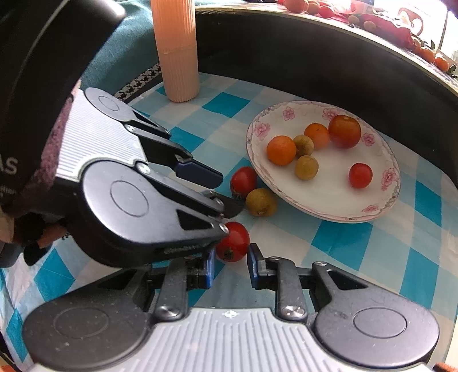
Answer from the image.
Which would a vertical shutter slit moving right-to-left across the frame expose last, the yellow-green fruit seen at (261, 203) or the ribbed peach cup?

the ribbed peach cup

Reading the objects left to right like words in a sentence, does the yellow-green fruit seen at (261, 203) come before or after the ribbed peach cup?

after

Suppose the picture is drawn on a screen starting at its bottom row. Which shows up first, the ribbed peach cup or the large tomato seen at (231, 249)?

the large tomato

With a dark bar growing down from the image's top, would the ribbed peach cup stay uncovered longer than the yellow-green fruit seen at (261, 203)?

no

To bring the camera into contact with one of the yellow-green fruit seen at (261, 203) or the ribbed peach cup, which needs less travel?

the yellow-green fruit

